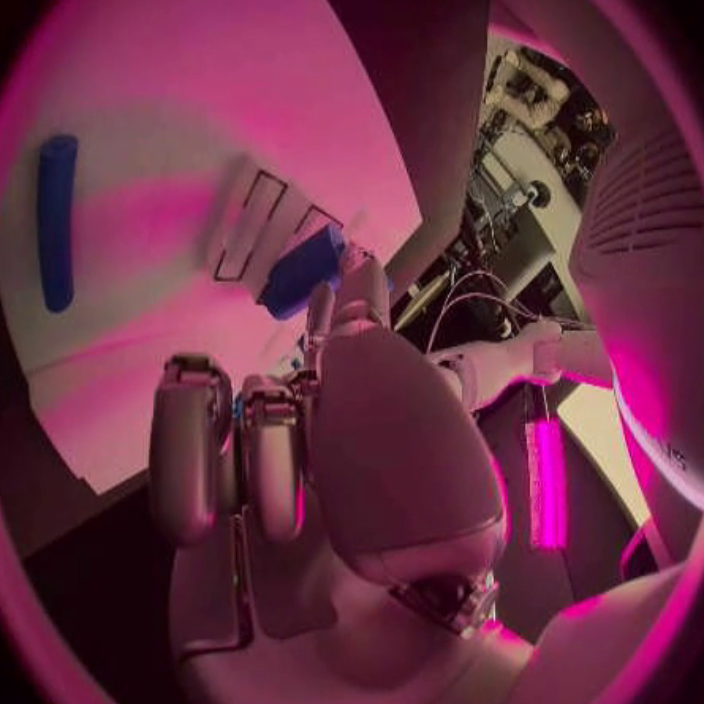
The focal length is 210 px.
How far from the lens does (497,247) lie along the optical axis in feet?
3.816

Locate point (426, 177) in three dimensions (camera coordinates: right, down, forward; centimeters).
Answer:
(8.4, -15.8, 20.2)

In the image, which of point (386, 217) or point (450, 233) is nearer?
point (386, 217)

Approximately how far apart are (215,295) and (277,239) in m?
0.054

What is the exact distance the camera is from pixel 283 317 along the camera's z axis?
0.143 metres

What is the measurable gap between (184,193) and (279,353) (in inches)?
8.69

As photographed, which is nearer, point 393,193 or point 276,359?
point 393,193

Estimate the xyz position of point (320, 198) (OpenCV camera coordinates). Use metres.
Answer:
(-0.021, -0.084, 0.130)

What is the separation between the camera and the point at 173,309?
100 mm

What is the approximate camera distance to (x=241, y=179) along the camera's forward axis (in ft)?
0.263

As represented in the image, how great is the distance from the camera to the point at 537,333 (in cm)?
36.7

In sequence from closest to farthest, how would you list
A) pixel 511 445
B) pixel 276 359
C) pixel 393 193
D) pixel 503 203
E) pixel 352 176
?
pixel 352 176 < pixel 393 193 < pixel 276 359 < pixel 503 203 < pixel 511 445

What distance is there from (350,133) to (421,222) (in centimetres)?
23.4

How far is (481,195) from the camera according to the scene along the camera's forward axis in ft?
4.285

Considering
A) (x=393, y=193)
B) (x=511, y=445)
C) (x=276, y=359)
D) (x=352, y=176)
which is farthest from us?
(x=511, y=445)

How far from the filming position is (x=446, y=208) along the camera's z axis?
33.0 centimetres

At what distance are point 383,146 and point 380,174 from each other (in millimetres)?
23

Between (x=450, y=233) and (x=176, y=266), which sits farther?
(x=450, y=233)

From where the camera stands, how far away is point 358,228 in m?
0.189

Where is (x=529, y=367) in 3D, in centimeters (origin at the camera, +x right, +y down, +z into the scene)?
(38.5, 2.7, 36.8)

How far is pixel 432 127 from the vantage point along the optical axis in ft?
0.456
